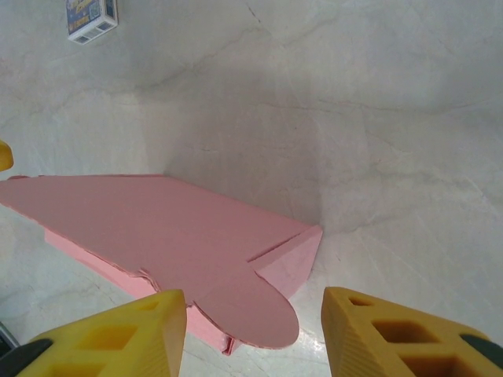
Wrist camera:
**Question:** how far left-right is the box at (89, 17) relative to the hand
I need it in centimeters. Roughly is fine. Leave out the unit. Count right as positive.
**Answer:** -16

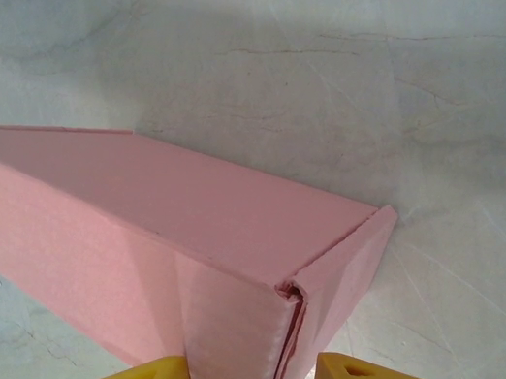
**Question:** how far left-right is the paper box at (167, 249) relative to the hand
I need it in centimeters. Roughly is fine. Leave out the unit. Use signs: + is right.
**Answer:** -2

